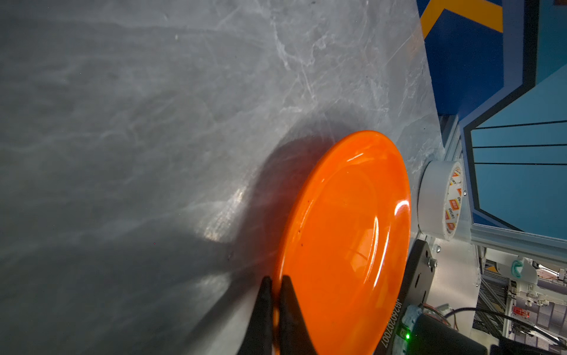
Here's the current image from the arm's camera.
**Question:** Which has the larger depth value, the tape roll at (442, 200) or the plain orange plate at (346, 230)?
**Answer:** The tape roll

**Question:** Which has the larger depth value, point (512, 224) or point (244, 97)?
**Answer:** Point (512, 224)

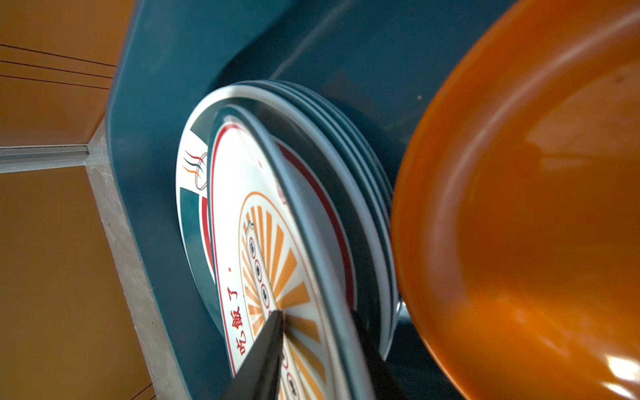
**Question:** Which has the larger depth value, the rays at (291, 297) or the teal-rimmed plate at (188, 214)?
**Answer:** The teal-rimmed plate

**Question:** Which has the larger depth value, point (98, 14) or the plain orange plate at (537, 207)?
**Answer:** Point (98, 14)

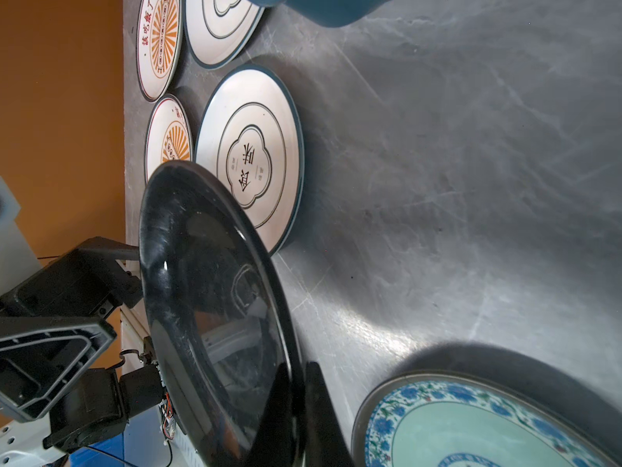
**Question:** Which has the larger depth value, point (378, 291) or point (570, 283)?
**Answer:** Point (378, 291)

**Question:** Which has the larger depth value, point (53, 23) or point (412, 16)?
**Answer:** Point (53, 23)

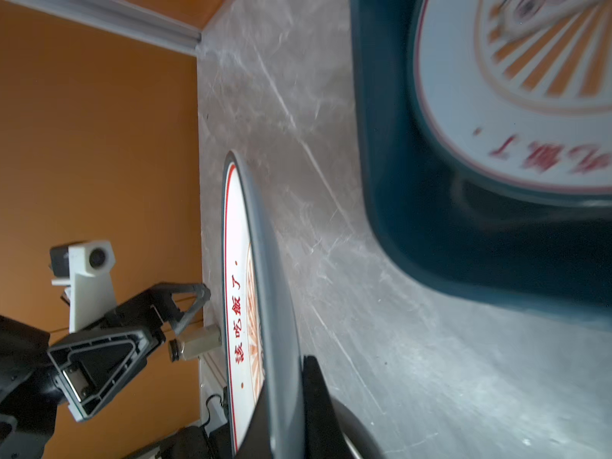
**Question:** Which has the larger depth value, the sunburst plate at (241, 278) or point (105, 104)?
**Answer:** Point (105, 104)

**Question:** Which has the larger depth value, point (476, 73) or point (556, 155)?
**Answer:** Point (476, 73)

